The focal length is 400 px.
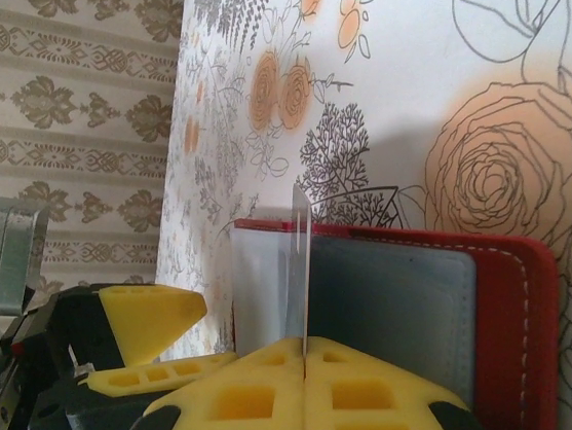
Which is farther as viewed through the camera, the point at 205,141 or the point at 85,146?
the point at 85,146

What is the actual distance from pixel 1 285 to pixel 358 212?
0.141 metres

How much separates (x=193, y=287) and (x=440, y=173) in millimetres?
273

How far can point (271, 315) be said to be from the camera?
141 mm

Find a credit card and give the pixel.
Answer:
(301, 266)

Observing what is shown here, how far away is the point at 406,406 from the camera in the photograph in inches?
2.47

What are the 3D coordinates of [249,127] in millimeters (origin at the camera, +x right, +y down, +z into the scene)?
(-20, -48, 218)

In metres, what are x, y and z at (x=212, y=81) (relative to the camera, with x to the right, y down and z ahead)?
(-0.058, -0.104, 0.312)

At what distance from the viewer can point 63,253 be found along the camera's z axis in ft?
1.976

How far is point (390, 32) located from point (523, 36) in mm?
43

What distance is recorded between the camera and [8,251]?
0.157 meters

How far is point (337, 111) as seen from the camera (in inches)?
5.16

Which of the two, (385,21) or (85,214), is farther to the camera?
(85,214)

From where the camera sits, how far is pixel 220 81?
0.286 meters

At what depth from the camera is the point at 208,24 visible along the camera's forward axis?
0.338 metres

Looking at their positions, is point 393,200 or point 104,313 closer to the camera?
point 393,200

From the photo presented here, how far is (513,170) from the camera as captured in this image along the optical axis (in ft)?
0.234
